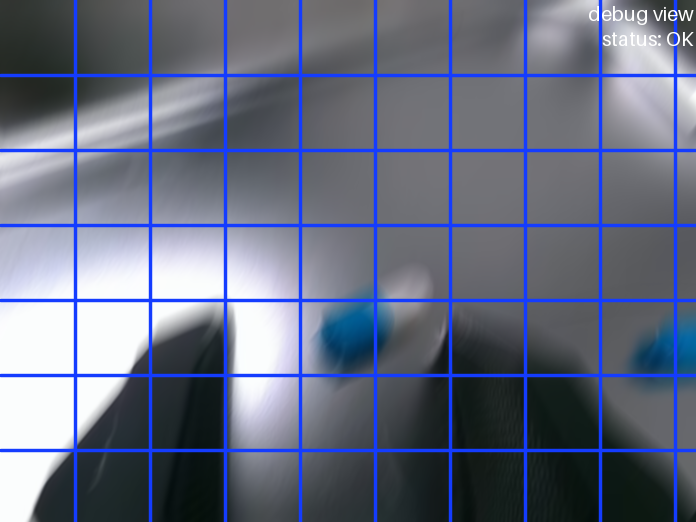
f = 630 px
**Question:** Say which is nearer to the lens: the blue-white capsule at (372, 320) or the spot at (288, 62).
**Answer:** blue-white capsule at (372, 320)

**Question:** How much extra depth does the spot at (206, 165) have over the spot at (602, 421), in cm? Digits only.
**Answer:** 4.5

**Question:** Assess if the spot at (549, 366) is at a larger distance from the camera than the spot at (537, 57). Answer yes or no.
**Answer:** no

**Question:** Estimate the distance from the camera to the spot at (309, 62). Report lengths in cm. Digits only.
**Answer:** 13.2

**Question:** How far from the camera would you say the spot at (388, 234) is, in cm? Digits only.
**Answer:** 11.6

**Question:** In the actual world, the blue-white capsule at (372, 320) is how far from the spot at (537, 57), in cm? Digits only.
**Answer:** 8.0

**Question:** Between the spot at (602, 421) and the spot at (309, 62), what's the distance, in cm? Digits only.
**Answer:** 9.2

